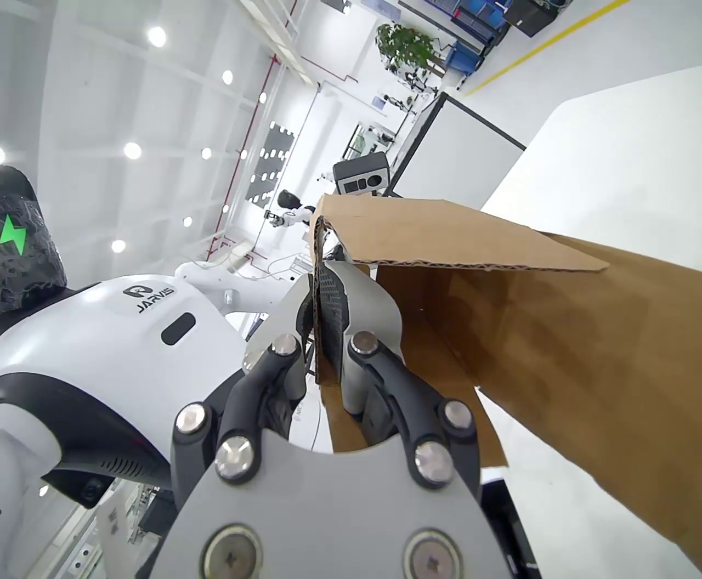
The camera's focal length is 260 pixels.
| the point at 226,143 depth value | 5806 millimeters |
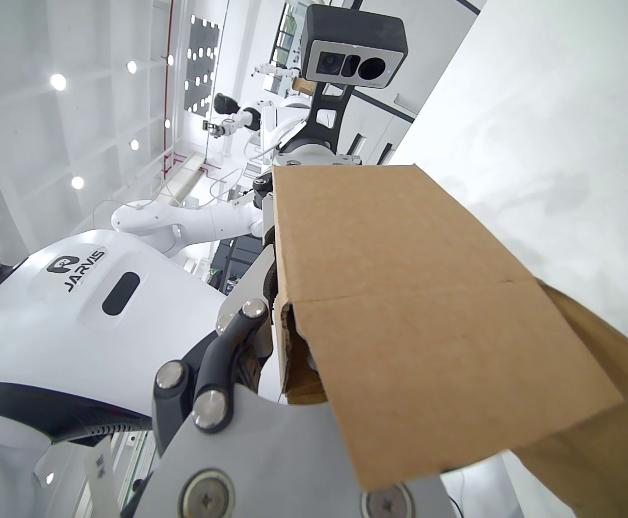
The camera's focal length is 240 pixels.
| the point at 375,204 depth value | 97 millimeters |
